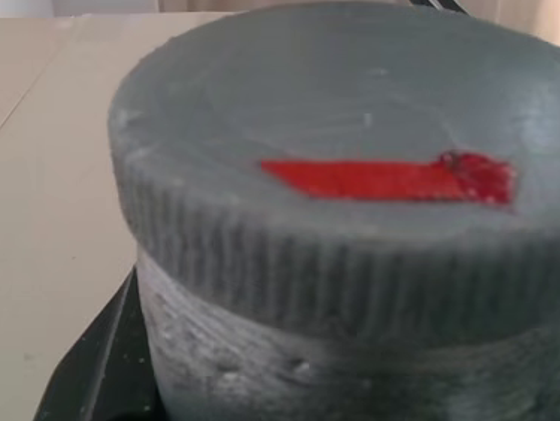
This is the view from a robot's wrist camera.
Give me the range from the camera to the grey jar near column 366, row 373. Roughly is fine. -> about 6 cm
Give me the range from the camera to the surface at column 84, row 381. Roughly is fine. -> about 6 cm
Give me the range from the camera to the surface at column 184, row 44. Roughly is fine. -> about 7 cm
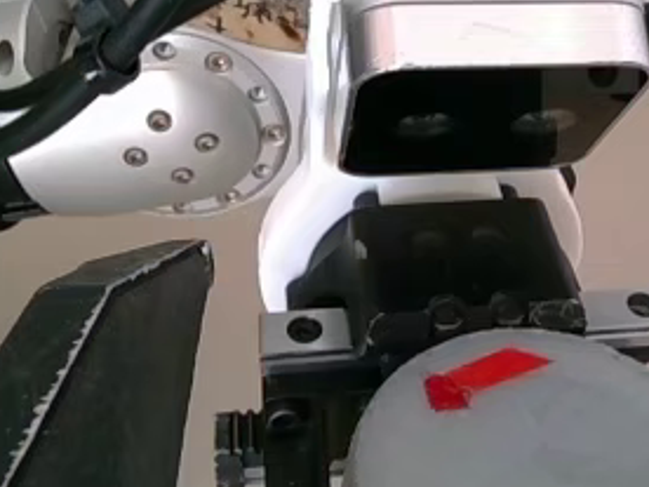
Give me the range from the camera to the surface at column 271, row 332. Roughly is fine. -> about 14 cm
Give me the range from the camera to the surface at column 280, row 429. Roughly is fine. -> about 14 cm
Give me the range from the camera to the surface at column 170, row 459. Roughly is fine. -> about 9 cm
